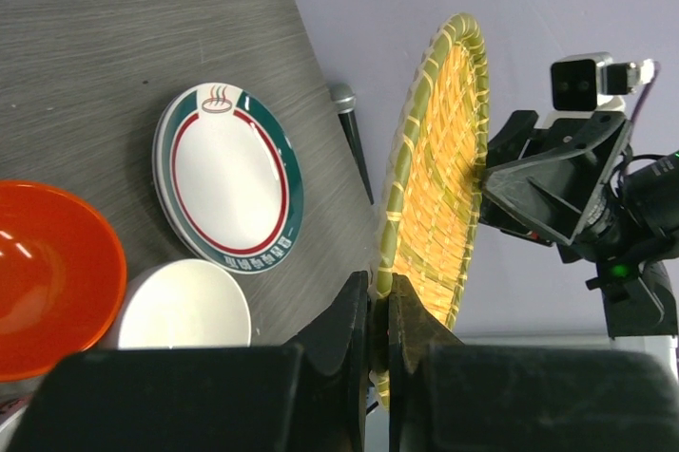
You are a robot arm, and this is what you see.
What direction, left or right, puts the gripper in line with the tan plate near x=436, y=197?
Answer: right
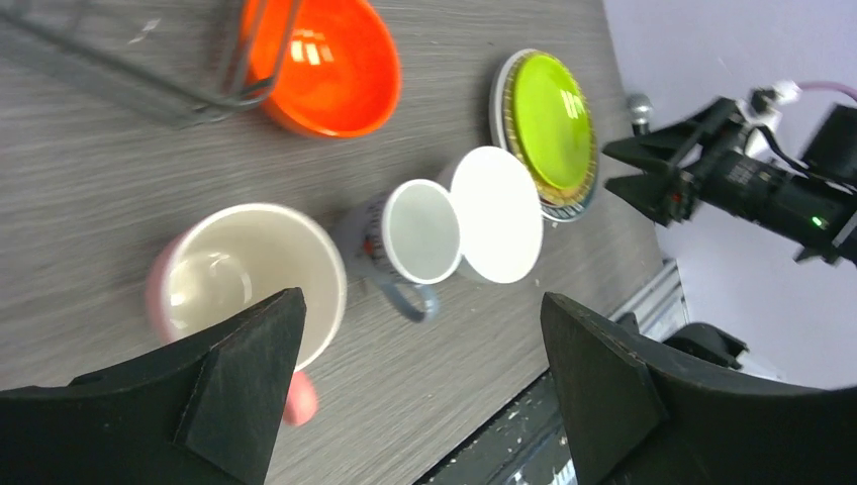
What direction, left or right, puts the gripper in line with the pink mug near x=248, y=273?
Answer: left
